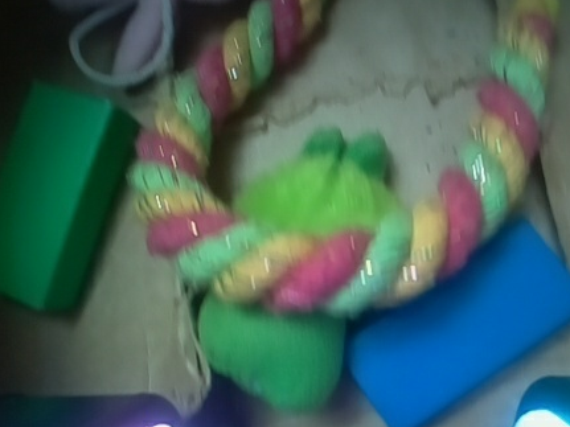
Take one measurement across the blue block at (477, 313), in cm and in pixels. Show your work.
Real size ≈ 6.1 cm
Edge pixels: (365, 393), (557, 257)
Size in the image = √((557 - 365)² + (393 - 257)²) = 235 px
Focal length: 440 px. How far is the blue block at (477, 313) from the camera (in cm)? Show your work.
Distance from the camera = focal length × real size / size in the image = 440 × 6.1 / 235 = 11.4 cm
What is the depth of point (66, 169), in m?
0.123
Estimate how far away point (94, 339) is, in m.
0.133
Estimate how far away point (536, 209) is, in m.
0.121
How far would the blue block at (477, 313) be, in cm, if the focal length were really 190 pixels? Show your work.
Distance from the camera = focal length × real size / size in the image = 190 × 6.1 / 235 = 4.9 cm
